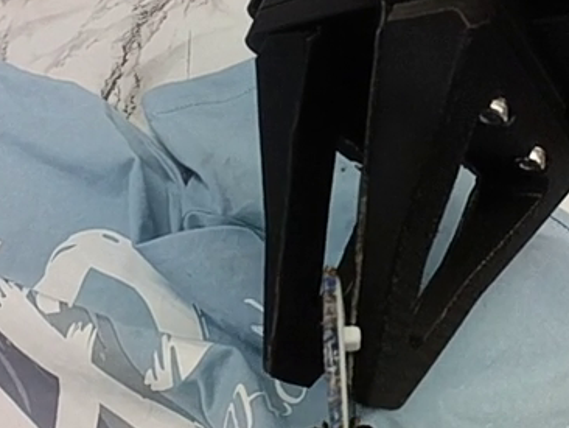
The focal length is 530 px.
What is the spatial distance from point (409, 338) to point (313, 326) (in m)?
0.022

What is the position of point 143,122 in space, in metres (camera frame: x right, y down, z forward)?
(-0.075, -0.048, 0.269)

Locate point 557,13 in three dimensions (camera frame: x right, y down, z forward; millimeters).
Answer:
(52, -38, 86)

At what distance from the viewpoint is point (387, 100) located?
0.091m

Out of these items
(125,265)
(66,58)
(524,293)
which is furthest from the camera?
(66,58)

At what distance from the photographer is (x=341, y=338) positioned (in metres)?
0.093

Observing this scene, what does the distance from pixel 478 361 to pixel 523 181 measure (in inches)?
2.76

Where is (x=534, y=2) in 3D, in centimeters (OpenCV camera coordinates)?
(4.9, -4.2, 9.0)

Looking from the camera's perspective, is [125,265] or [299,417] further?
[125,265]

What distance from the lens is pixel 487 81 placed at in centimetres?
8.5

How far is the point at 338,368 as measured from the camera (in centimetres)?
9.2

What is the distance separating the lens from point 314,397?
0.172m

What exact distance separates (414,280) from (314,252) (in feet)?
0.091

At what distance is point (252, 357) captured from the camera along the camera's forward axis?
7.16 inches

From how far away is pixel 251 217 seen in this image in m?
0.228

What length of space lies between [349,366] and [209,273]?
0.120 meters

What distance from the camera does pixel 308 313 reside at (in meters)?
0.115

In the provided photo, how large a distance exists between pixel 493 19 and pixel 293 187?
53 mm

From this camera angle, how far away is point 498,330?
0.160m

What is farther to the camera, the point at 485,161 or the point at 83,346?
the point at 83,346

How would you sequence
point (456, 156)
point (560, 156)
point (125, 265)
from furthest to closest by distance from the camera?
1. point (125, 265)
2. point (560, 156)
3. point (456, 156)

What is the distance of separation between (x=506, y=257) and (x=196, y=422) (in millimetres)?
125
